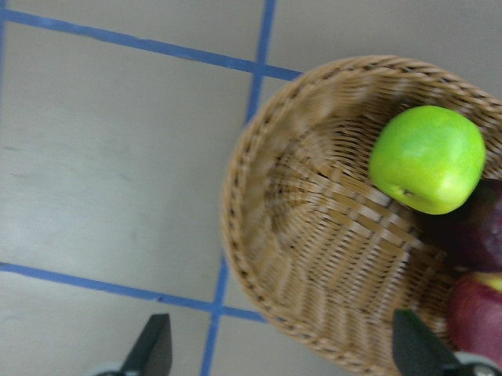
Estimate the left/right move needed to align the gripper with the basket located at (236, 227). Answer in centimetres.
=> 2.5 cm left
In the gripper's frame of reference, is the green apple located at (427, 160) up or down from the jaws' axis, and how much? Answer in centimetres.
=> 6.6 cm up
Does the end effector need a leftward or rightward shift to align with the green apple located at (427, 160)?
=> Right
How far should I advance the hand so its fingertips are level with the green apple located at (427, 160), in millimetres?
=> 121 mm
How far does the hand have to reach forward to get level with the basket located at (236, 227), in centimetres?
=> 12.0 cm
